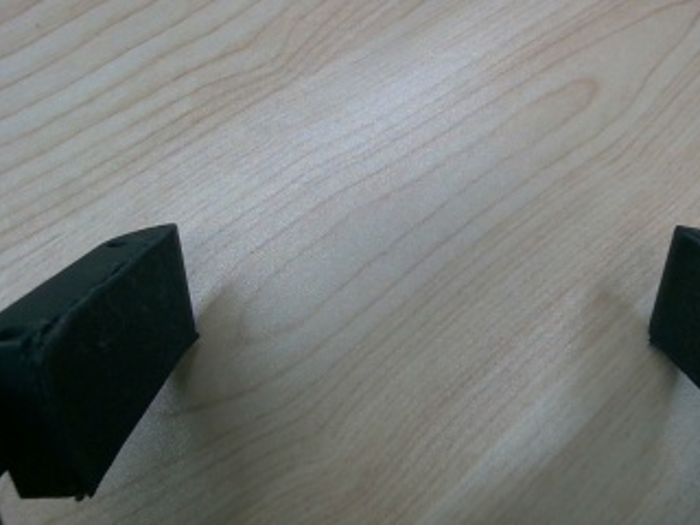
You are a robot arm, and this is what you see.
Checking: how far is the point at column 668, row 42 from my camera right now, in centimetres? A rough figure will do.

I'd estimate 12 centimetres.

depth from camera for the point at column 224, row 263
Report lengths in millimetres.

Somewhere near 104 millimetres.

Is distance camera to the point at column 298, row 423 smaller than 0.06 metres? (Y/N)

N

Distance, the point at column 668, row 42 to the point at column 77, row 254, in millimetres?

Around 153 millimetres.

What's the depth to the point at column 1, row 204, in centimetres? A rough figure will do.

11 centimetres.

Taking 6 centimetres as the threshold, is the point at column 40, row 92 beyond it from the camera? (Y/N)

Y

